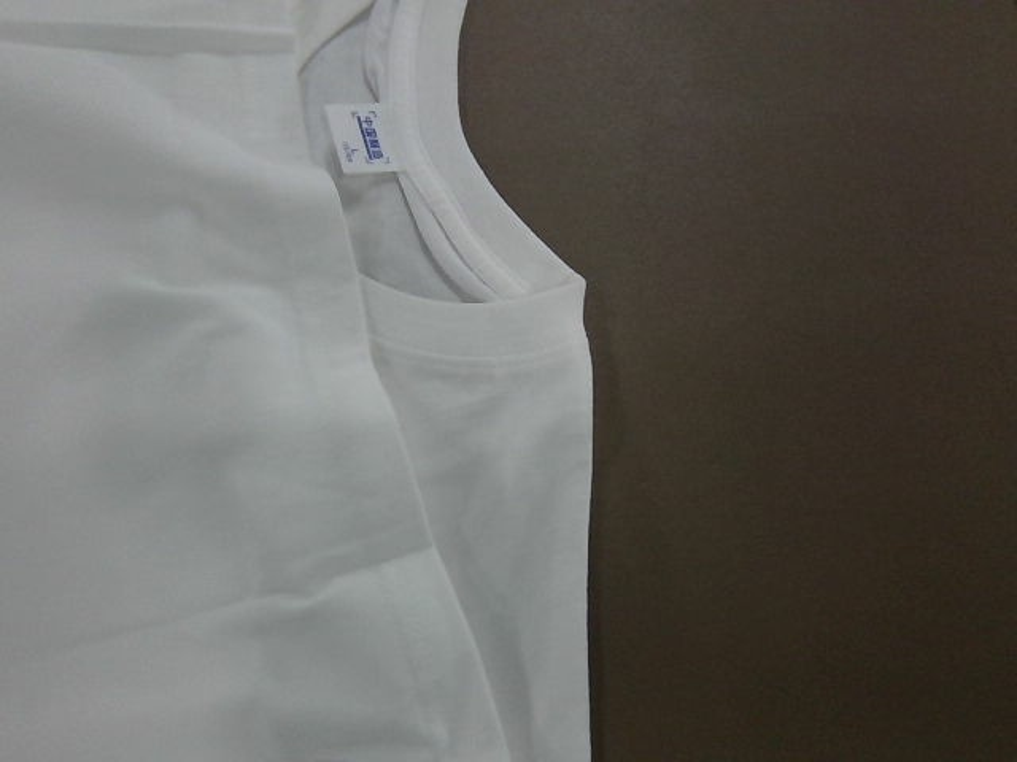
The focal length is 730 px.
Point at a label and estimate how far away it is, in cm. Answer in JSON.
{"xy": [358, 126], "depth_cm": 28.8}
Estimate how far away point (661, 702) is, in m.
0.237
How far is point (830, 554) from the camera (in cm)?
24.9
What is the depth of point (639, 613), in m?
0.245
